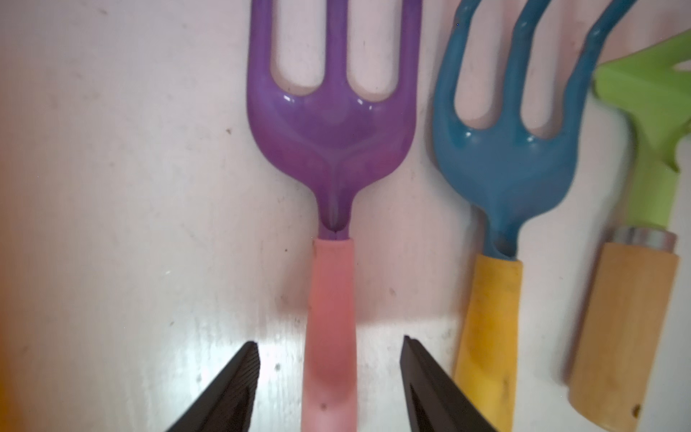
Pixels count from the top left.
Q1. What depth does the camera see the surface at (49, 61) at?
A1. 96 mm.

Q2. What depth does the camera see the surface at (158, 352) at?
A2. 109 mm.

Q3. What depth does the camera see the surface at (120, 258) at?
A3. 104 mm.

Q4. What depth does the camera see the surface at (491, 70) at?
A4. 114 mm.

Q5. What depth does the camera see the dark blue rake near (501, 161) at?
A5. 111 mm.

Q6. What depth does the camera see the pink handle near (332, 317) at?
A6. 91 mm.

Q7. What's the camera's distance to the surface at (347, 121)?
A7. 103 mm.

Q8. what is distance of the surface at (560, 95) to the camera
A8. 118 mm.

